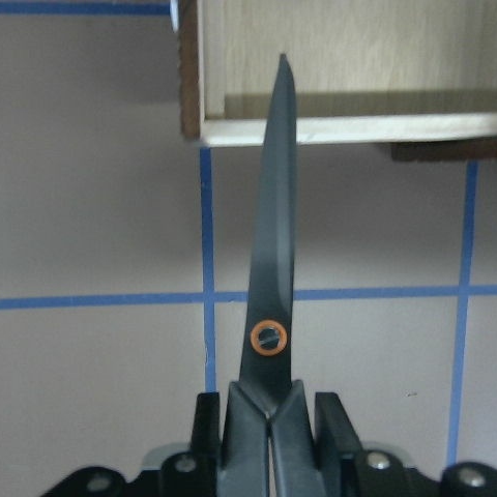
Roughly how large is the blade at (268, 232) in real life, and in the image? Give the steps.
Physical size ≈ 9.4 cm
Endpoints: (264, 410), (273, 89)
Size in the image = √((273 − 264)² + (410 − 89)²) = 321 px
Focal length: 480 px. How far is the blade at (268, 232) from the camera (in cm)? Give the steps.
Depth = focal length × physical size ÷ size in the image = 480 × 9.4 ÷ 321 = 14.1 cm
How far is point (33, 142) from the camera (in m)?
0.401
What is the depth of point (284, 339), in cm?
13.9
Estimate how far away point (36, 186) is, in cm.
40.8
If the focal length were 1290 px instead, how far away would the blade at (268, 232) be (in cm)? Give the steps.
Depth = focal length × physical size ÷ size in the image = 1290 × 9.4 ÷ 321 = 37.8 cm
